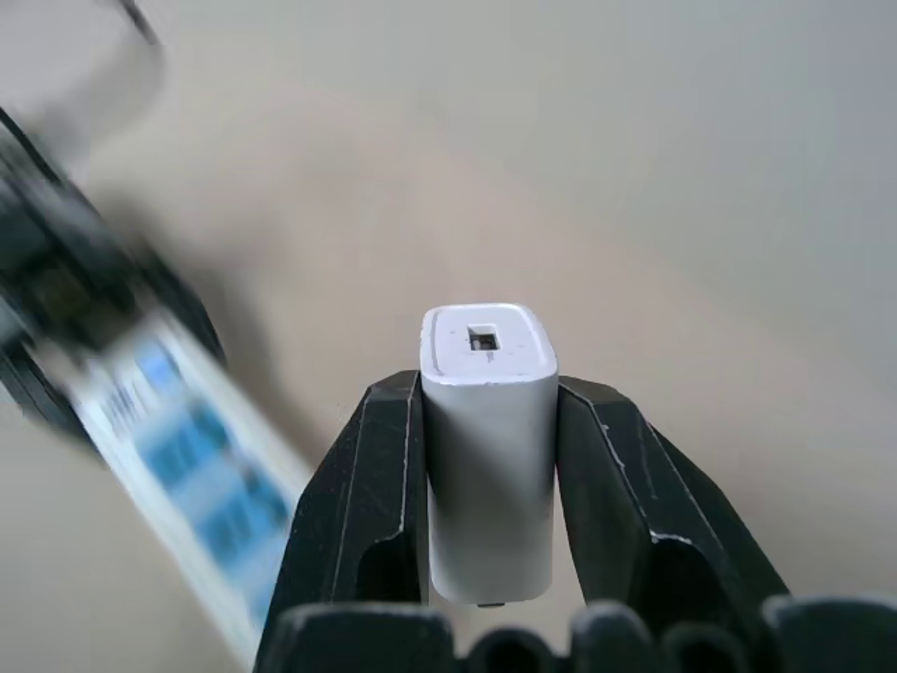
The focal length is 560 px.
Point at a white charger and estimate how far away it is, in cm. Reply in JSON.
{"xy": [489, 449], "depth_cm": 8.7}
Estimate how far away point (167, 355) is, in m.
0.268
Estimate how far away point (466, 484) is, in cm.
8.9
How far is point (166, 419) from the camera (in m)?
0.250
